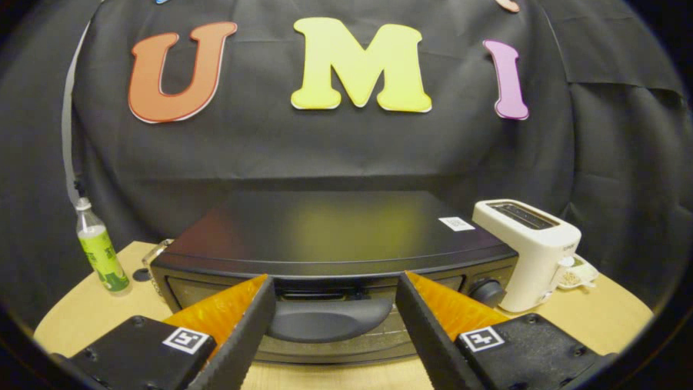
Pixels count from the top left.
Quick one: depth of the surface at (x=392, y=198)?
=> ~342 mm.
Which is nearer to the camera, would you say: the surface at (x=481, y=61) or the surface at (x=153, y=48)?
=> The surface at (x=153, y=48).
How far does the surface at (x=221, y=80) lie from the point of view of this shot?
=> ~471 mm.
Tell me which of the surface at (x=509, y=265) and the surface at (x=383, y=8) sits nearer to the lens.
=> The surface at (x=509, y=265).
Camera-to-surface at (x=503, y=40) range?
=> ~562 mm.
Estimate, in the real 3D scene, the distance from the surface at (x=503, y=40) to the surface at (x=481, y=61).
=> ~194 mm.
